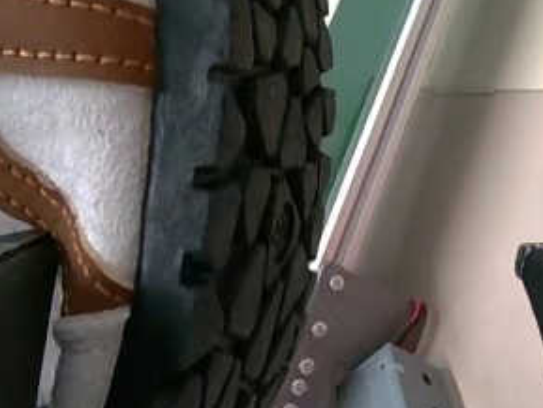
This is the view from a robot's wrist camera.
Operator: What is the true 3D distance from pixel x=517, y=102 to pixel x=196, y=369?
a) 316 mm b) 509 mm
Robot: a)
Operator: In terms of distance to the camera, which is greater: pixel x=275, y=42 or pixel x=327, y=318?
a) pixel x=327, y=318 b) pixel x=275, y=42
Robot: a)
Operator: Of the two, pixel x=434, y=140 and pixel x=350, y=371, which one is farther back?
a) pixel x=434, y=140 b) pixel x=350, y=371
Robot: a)
